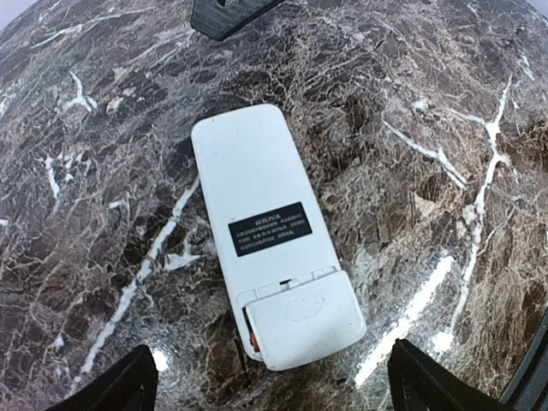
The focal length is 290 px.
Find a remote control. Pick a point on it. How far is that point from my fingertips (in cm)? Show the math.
Where the fingertips would meet: pixel (273, 362), depth ≈ 9.2 cm
Remote control: pixel (262, 223), depth ≈ 13.9 cm
Forward = object depth - fingertip depth = 13.9 - 9.2 = 4.7 cm
Right of the fingertips ≈ -0.4 cm
Down from the fingertips ≈ -4.6 cm
Total distance = √(forward² + right² + down²) = √(4.7² + (-0.4)² + (-4.6)²) = 6.6 cm
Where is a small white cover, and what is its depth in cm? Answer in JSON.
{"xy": [303, 318], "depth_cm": 12.2}
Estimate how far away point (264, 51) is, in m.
0.203
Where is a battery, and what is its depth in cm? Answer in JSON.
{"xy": [250, 340], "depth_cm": 12.1}
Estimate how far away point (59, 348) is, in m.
0.133
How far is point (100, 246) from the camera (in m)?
0.155
